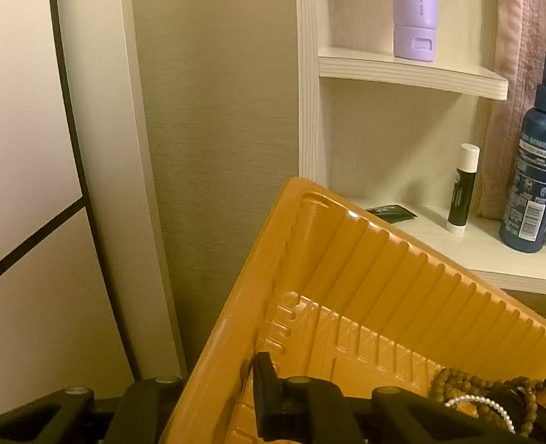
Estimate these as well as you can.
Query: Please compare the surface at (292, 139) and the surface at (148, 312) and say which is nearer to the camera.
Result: the surface at (292, 139)
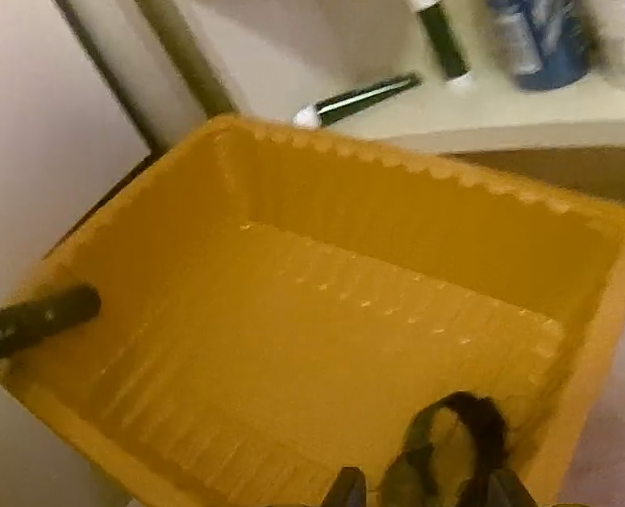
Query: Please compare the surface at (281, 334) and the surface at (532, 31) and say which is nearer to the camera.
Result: the surface at (532, 31)
